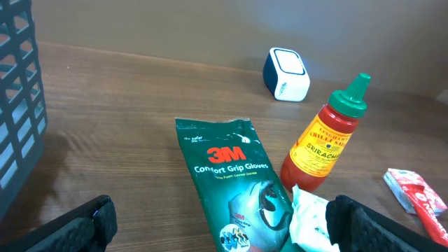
Measured left/right from the fingertips, the bottle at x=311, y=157 sits 11.4 cm right.
Distance from the claw tips to the green round lid is estimated at 22.0 cm.
The photo places the bottle at a depth of 29.6 cm.
